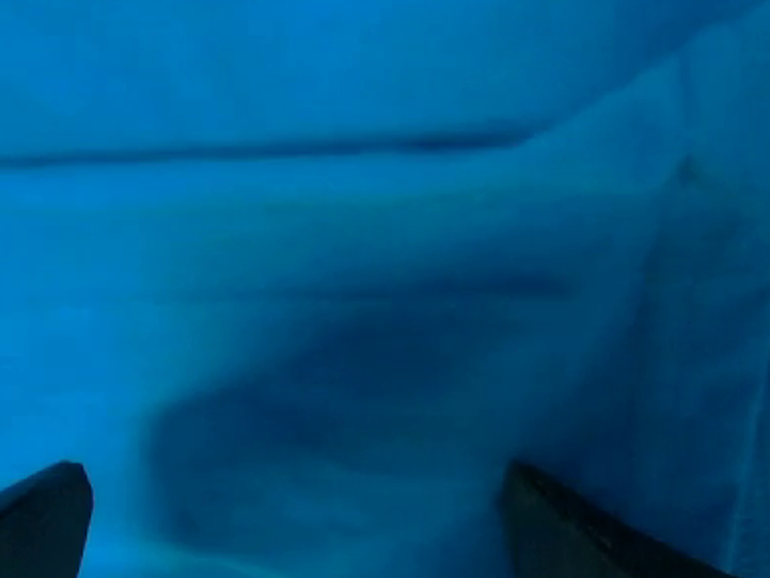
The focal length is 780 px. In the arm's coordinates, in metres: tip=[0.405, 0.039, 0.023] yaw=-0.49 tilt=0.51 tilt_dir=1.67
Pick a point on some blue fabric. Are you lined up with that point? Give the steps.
Blue fabric: pixel (295, 216)
Going straight down, the gripper lands at: (314, 453)
Gap right in the picture ≈ -0.003 m
Gap up in the picture ≈ 0.048 m
Picture right, in the arm's axes = (cos(yaw), sin(yaw)) = (cos(-0.49), sin(-0.49)) = (0.882, -0.471)
Picture up, in the arm's axes = (-sin(yaw), cos(yaw)) = (0.471, 0.882)
Move = gap right × picture right + gap up × picture up = -0.003 × (0.882, -0.471) + 0.048 × (0.471, 0.882) = (0.020, 0.044) m
Target = tip + move = (0.405, 0.039) + (0.020, 0.044) = (0.425, 0.083) m
Distance to move = √(0.020² + 0.044²) = 0.048 m
Lined up (within 0.02 m)? 0.048 ≥ 0.02, so no
